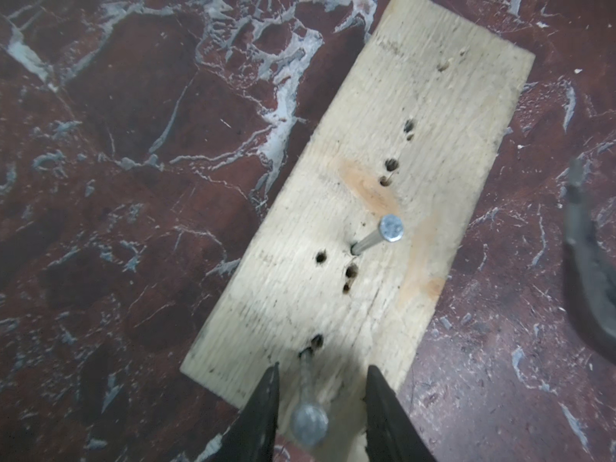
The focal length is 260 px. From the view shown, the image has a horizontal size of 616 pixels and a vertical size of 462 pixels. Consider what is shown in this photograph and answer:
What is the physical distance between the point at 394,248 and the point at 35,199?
0.647 ft

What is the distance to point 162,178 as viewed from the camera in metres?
0.157

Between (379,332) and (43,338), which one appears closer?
(379,332)

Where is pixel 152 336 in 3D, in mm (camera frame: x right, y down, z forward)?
(-81, 52, 141)

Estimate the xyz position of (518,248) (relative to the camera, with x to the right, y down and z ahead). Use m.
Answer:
(0.127, 0.010, 0.148)

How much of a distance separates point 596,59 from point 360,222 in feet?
0.731

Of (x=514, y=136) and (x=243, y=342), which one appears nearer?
(x=243, y=342)

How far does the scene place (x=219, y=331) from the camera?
0.340 feet

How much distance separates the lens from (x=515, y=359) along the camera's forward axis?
0.137 m

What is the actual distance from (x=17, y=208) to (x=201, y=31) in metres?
0.146

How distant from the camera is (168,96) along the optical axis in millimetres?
167

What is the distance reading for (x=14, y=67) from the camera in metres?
0.171

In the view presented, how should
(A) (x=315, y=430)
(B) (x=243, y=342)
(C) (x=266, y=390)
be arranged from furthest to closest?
(B) (x=243, y=342), (C) (x=266, y=390), (A) (x=315, y=430)

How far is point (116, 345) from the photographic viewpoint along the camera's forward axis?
0.141 m

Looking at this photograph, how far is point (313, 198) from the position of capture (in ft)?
0.372

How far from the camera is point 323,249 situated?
10.9 cm

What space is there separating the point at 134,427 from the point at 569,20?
366 mm

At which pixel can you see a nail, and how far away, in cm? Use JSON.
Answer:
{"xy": [392, 229], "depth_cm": 6.6}
